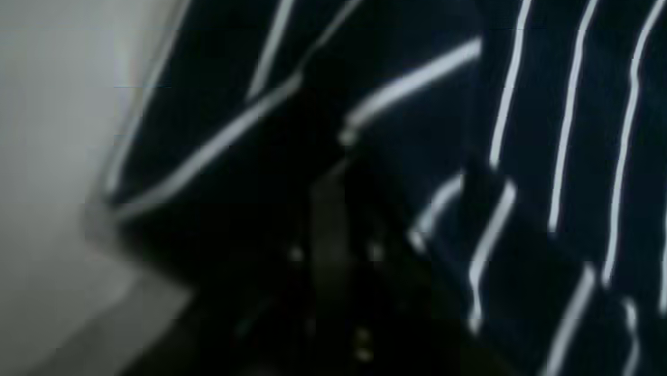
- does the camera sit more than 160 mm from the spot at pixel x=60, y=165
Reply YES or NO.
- NO.
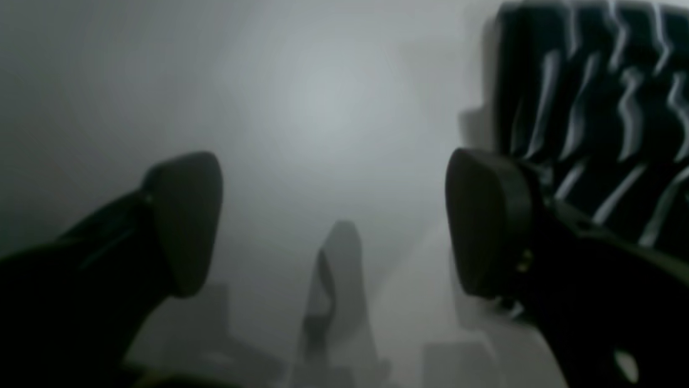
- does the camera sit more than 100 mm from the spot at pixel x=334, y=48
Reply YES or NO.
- YES.
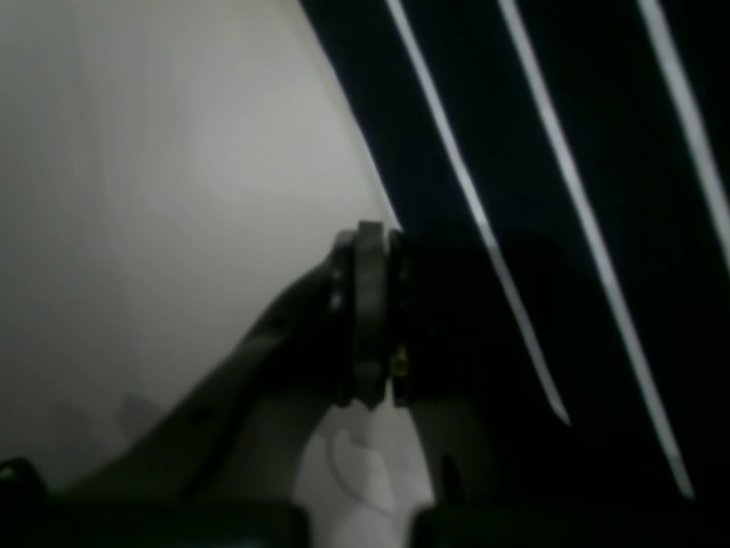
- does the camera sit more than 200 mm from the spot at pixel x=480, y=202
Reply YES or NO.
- NO.
